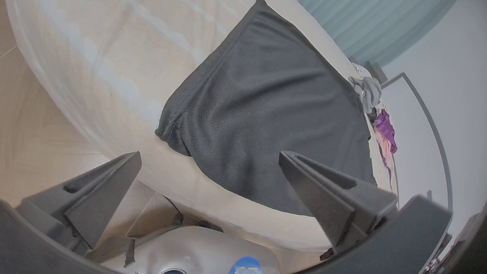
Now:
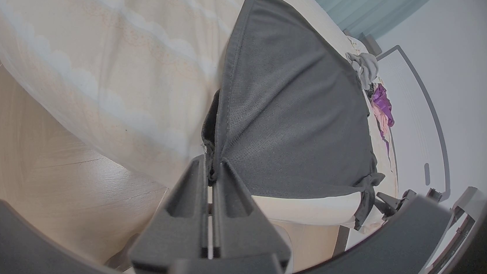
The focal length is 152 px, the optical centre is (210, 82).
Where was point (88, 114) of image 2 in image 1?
[86, 77]
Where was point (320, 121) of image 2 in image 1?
[313, 130]
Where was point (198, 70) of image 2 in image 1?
[190, 58]
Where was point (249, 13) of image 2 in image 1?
[248, 24]
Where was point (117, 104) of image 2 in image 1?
[112, 71]
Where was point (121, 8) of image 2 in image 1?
[133, 1]
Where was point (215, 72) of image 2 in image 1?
[206, 63]
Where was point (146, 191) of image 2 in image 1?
[131, 195]
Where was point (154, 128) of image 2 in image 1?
[140, 97]
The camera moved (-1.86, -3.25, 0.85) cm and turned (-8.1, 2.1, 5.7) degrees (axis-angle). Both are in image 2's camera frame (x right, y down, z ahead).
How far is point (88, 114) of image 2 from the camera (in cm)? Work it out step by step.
In image 1: (86, 77)
Lens distortion: too large to triangulate
Estimated depth ≈ 9.7 cm
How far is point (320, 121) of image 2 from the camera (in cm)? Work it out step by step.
In image 1: (313, 130)
Lens distortion: too large to triangulate
Estimated depth ≈ 20.3 cm
